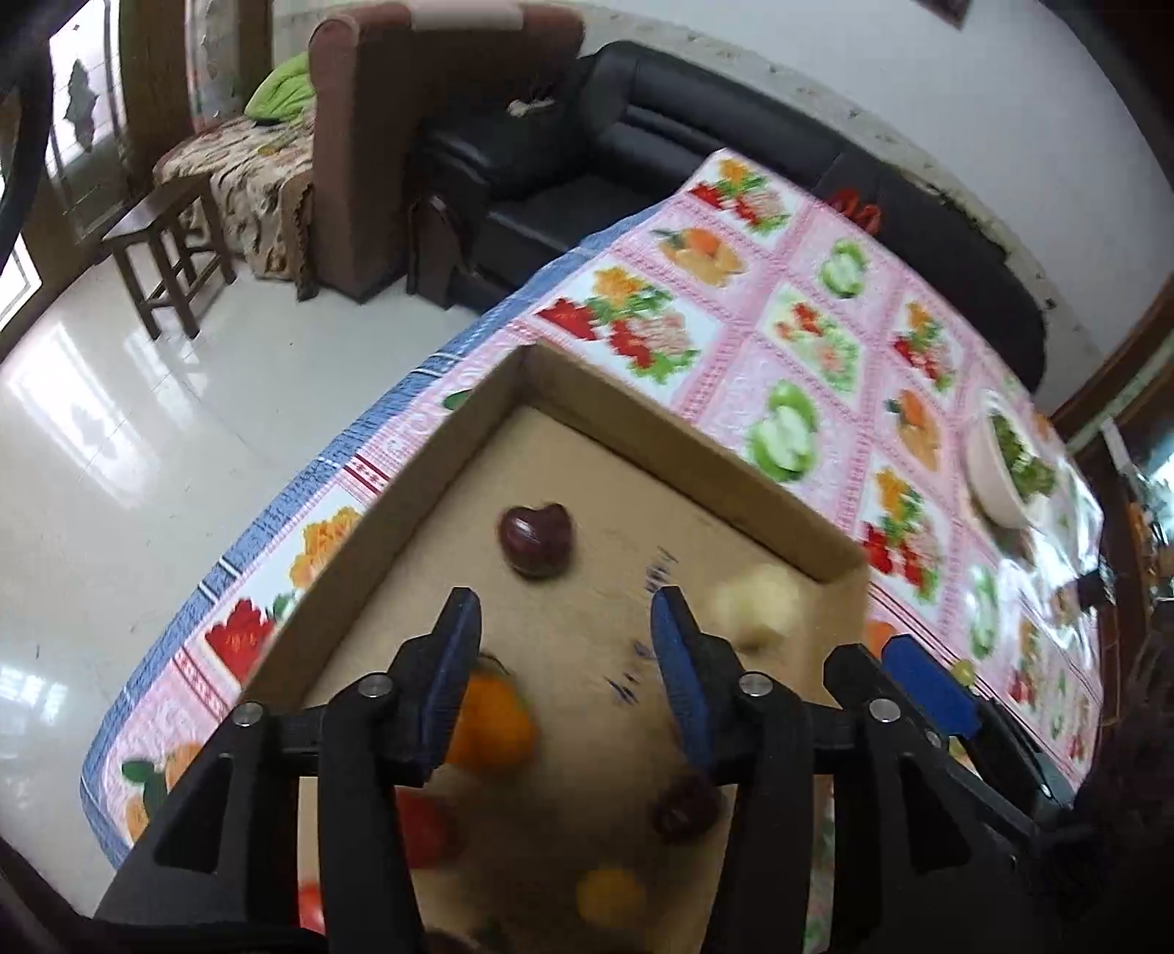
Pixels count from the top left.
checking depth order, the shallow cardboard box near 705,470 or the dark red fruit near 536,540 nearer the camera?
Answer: dark red fruit
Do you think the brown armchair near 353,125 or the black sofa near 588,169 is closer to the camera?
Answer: brown armchair
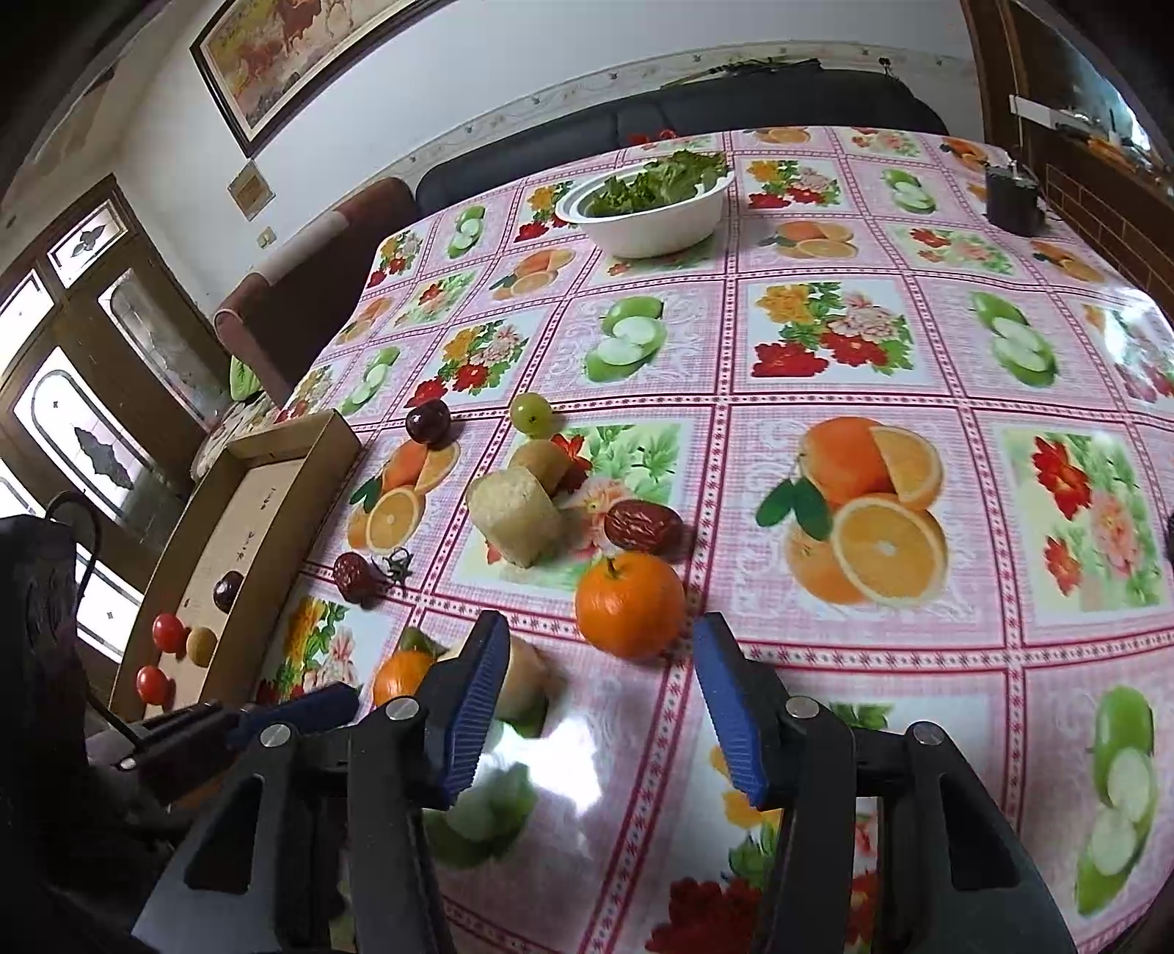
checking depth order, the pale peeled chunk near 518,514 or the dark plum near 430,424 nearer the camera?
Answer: pale peeled chunk
